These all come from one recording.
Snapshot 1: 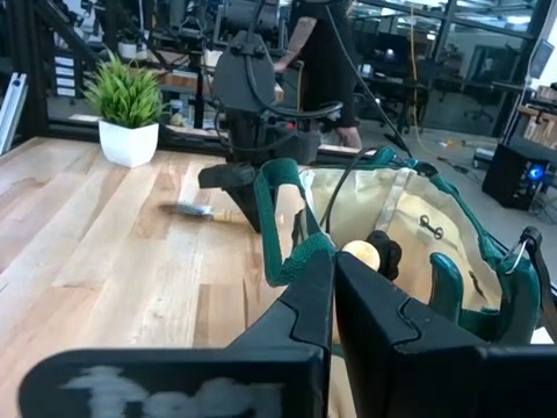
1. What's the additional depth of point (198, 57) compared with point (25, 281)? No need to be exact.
~144 cm
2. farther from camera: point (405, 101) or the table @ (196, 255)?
Point (405, 101)
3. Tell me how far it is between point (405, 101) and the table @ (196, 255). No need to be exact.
~483 cm
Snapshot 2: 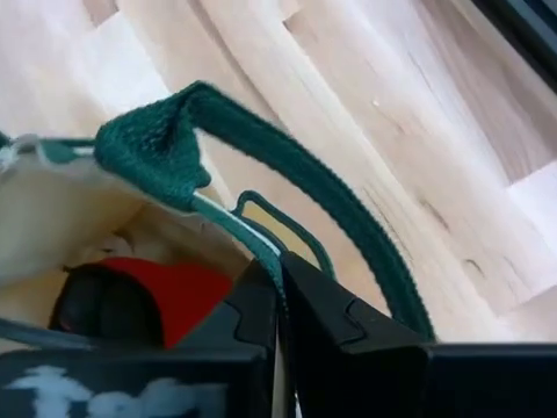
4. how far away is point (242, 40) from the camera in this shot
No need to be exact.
~25 cm
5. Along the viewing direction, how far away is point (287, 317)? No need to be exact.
~9 cm
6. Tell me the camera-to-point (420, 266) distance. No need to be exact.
~22 cm
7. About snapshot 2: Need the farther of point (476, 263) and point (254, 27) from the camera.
Point (254, 27)
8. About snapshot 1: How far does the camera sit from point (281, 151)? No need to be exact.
~41 cm
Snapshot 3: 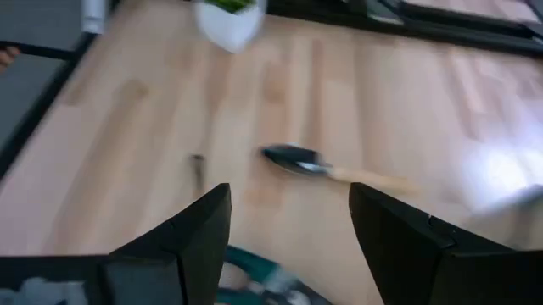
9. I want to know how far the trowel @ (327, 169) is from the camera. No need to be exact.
~31 cm
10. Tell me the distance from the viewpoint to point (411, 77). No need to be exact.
~41 cm
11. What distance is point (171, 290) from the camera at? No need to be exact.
~5 cm
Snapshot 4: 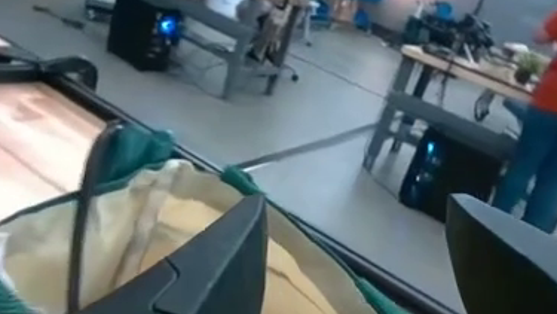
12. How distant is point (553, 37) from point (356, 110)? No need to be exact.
~230 cm
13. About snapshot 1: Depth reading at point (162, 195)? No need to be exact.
~56 cm
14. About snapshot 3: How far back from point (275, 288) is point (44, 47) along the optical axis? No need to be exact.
~12 cm
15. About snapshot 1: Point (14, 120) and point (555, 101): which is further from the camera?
Point (555, 101)
